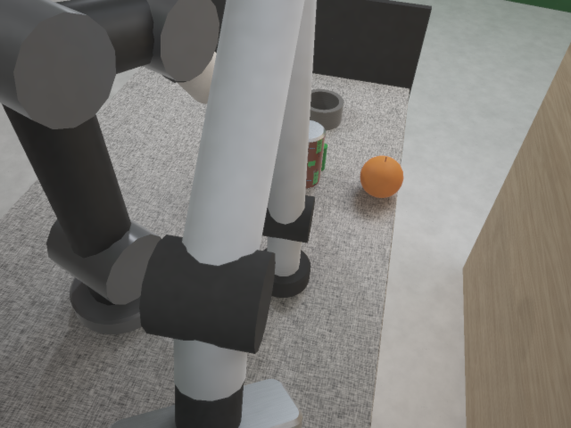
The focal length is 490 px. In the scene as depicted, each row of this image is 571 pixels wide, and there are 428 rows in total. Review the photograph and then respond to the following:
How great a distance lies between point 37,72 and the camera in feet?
1.38

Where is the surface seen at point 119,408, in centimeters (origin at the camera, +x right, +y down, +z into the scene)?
(-21.9, 25.7, 64.7)

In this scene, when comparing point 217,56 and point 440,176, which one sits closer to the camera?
point 217,56

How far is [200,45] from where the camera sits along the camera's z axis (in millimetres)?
624

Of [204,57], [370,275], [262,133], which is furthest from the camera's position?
[370,275]

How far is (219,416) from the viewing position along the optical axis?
0.34 metres

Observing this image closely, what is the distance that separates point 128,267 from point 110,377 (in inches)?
6.31

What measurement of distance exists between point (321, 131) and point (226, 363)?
0.63m

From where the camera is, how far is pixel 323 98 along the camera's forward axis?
3.762 ft

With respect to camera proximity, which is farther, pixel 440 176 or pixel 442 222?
pixel 440 176

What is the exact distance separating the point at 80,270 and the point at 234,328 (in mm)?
424

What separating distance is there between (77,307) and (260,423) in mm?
441

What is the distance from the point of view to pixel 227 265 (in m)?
0.31

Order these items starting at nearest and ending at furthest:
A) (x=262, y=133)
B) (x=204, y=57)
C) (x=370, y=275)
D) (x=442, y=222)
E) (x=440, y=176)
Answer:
(x=262, y=133)
(x=204, y=57)
(x=370, y=275)
(x=442, y=222)
(x=440, y=176)

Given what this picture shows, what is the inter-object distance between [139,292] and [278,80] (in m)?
0.48

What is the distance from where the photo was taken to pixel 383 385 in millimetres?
1361

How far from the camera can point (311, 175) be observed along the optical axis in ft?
3.08

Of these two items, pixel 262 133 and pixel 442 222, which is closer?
pixel 262 133

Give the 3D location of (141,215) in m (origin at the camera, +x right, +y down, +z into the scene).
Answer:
(-0.263, 0.002, 0.897)

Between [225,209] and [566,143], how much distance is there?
3.103 feet

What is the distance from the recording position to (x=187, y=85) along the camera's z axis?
695 mm

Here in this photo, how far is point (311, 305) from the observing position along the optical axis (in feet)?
2.54

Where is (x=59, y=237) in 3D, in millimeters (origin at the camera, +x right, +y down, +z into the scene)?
(-304, 32, 659)
